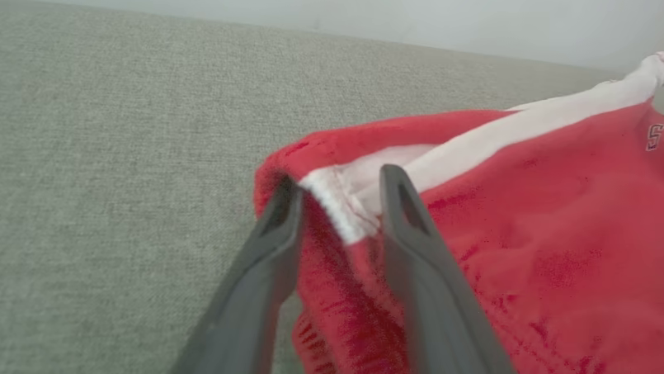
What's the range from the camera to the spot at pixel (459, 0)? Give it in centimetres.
41.2
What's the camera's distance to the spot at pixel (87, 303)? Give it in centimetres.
11.2
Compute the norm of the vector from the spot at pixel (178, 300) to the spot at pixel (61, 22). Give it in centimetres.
17.2
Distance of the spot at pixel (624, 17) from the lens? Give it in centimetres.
46.0
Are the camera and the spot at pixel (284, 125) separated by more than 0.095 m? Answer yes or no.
Yes.
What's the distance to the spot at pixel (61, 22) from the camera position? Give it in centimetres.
19.8
